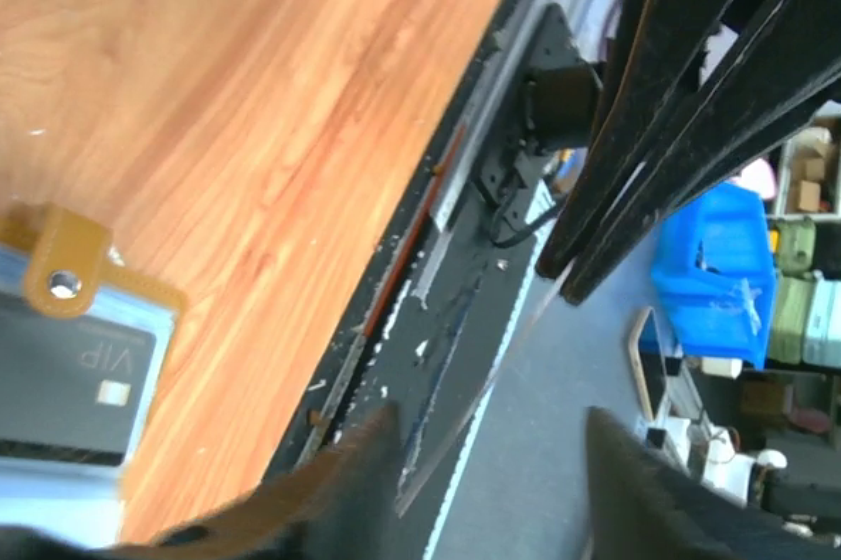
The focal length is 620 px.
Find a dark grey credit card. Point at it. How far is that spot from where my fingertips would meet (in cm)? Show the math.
Where the fingertips would meet: at (492, 415), depth: about 14.9 cm
Dark grey credit card: at (12, 383), depth: about 20.5 cm
Forward = object depth - fingertip depth = 20.5 - 14.9 = 5.6 cm
Right of the fingertips: about -16.3 cm
Down from the fingertips: about -0.4 cm
Distance = sqrt(forward^2 + right^2 + down^2) = sqrt(5.6^2 + (-16.3)^2 + (-0.4)^2) = 17.2 cm
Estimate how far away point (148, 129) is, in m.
0.248
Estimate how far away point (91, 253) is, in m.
0.215
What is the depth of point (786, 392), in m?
4.504
